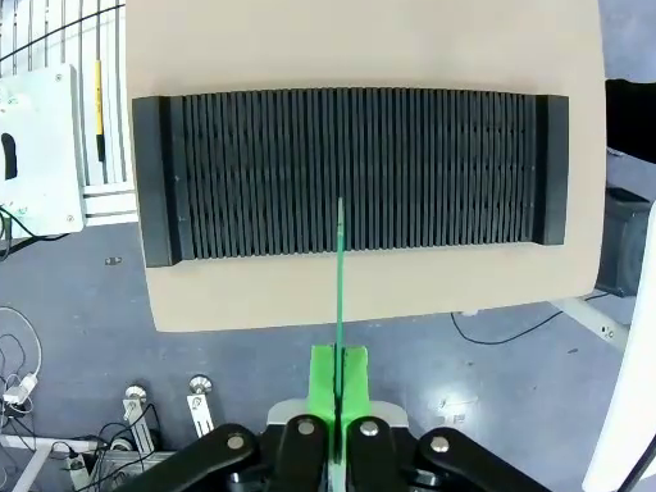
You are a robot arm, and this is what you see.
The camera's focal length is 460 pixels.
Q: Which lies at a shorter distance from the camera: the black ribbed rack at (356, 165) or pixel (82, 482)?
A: black ribbed rack at (356, 165)
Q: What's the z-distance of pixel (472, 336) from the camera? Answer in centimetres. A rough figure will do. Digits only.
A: 161
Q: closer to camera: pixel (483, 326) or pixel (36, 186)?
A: pixel (36, 186)
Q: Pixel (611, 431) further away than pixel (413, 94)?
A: Yes
